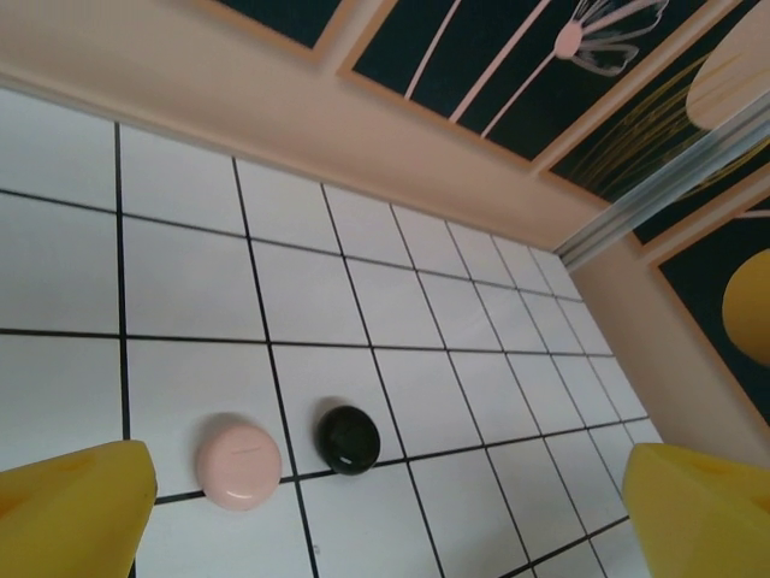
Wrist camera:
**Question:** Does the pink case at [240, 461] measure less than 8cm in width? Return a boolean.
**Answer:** True

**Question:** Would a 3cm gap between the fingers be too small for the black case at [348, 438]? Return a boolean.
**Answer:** True

